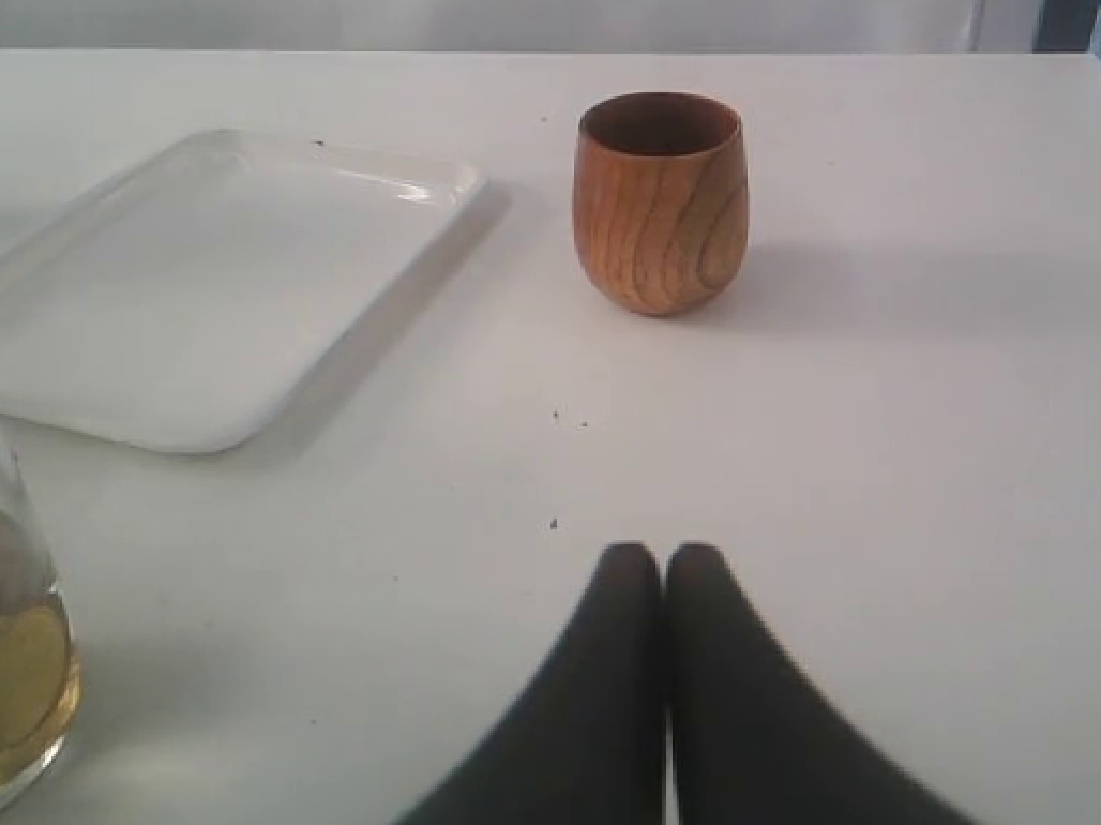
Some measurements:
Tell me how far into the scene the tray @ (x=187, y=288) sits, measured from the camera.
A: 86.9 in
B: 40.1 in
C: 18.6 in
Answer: C
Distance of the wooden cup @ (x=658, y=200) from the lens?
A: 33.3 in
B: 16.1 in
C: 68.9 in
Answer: B
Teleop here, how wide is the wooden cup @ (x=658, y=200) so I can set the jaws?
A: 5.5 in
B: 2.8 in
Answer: B
